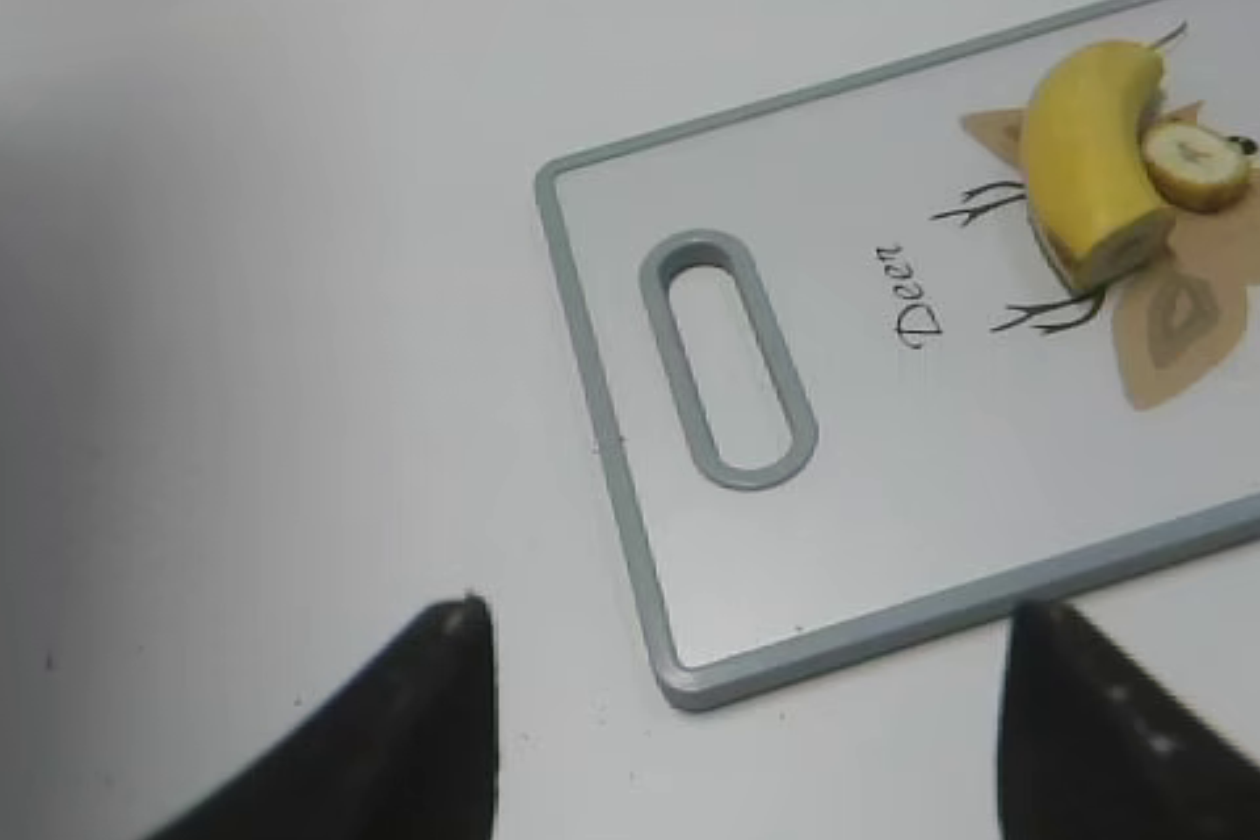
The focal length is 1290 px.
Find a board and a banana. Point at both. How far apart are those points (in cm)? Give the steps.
Board: pixel (967, 444), depth ≈ 37.5 cm
Banana: pixel (1101, 216), depth ≈ 38.6 cm
Offset across the image ≈ 7.9 cm
Depth offset = 38.6 − 37.5 = 1.1 cm
Straight-line distance = √(offset across the image² + depth offset²) = √(7.9² + 1.1²) = 8.0 cm
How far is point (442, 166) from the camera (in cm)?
48.6
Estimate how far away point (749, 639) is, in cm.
34.6
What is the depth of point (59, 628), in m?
0.383
